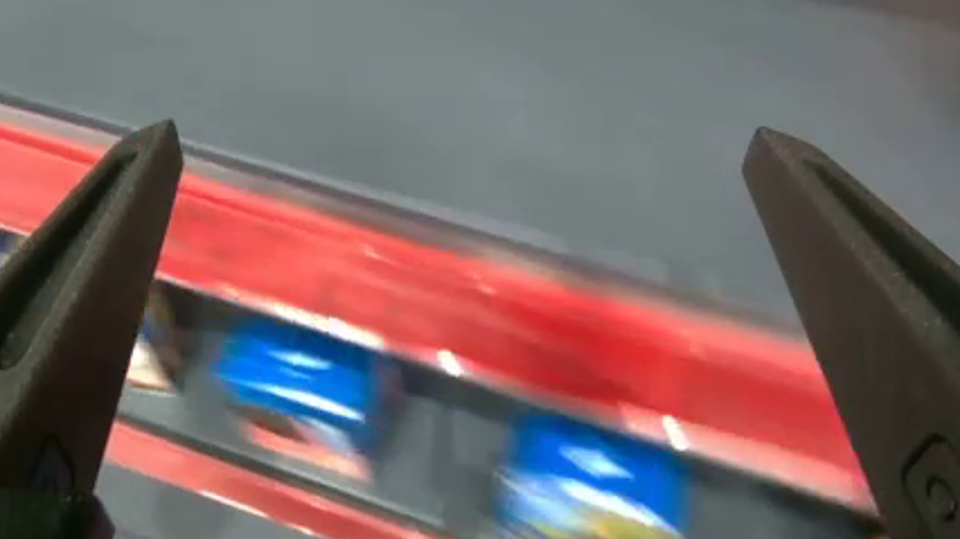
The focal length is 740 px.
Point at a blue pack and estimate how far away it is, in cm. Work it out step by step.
Position in the image: (591, 483)
Opposite edges: (501, 481), (683, 497)
Apparent span = sqrt((683 - 501)^2 + (497 - 481)^2) = 183 px
Physical span ≈ 10.7 cm
Distance from the camera = focal length * physical span / apparent span = 740 * 10.7 / 183 = 43.3 cm
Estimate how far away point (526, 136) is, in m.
0.222
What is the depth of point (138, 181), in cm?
10.2
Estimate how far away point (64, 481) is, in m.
0.078
